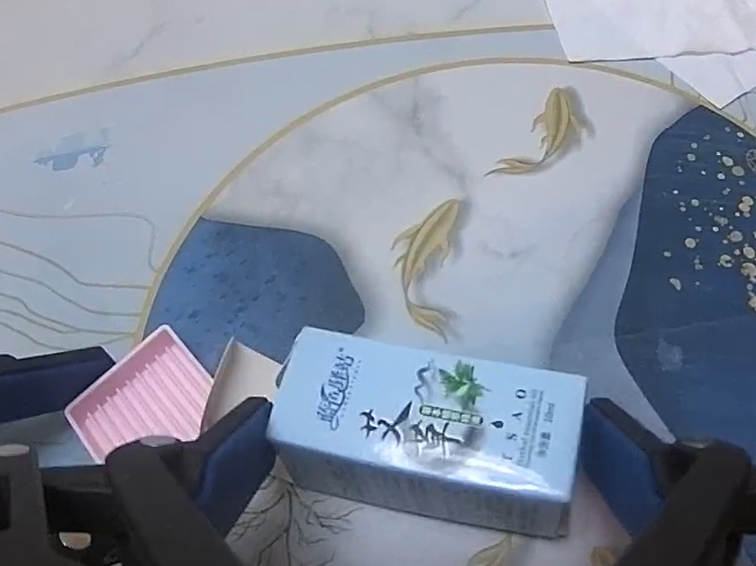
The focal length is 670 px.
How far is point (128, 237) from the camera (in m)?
0.218
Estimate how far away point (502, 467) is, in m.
0.123
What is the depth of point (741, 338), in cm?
18.6
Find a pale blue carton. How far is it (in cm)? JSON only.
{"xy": [473, 441], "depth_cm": 12.7}
